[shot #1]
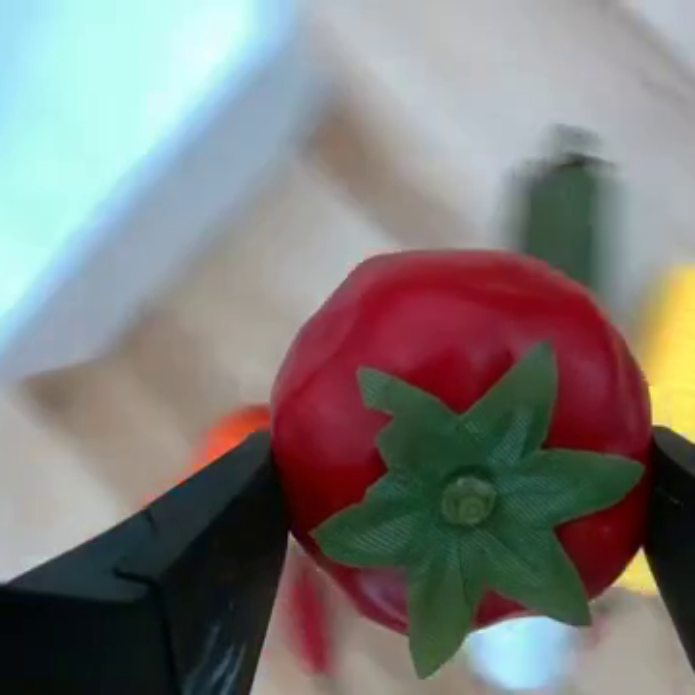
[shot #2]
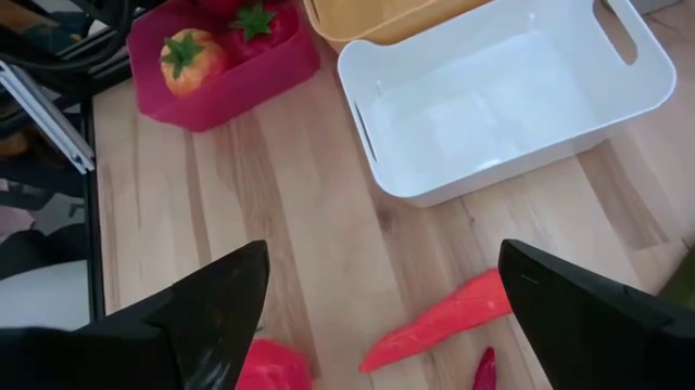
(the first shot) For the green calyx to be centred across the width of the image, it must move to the left.
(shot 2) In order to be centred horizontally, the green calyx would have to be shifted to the right.
